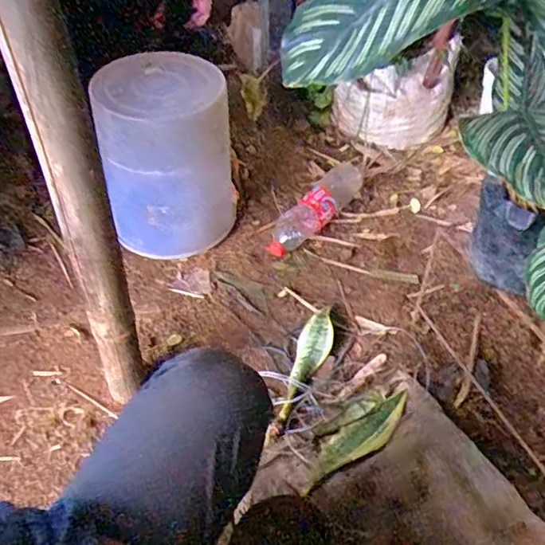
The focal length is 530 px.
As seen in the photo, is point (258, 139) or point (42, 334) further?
point (258, 139)

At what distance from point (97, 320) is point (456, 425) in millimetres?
622

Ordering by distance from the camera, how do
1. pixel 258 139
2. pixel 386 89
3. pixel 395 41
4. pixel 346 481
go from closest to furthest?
pixel 395 41 < pixel 346 481 < pixel 386 89 < pixel 258 139

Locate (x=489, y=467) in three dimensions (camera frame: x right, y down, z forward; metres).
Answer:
(0.356, 0.320, 0.875)

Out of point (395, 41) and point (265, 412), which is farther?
point (395, 41)

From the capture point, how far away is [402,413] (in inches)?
36.47

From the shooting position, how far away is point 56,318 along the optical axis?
1104mm

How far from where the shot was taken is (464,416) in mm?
930

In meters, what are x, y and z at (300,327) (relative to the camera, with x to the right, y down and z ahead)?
(0.057, 0.112, 1.076)

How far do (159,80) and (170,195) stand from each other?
0.753ft

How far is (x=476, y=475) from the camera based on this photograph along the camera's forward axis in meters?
0.863

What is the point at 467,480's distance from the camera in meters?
0.855

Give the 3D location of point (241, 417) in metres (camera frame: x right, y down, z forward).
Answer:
(-0.027, 0.128, 0.469)

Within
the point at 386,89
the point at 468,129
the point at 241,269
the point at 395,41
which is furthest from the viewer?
the point at 386,89

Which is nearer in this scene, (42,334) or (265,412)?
(265,412)

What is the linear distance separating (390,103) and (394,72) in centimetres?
8.6

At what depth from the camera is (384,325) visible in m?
1.079

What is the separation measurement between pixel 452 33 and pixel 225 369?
1126 millimetres

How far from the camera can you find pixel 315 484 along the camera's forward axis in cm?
83.0

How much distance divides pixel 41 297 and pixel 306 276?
0.588 meters

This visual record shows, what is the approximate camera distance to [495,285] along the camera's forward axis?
75.3 centimetres

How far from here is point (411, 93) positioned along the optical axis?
1376 millimetres

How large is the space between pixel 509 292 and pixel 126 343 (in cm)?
57.0
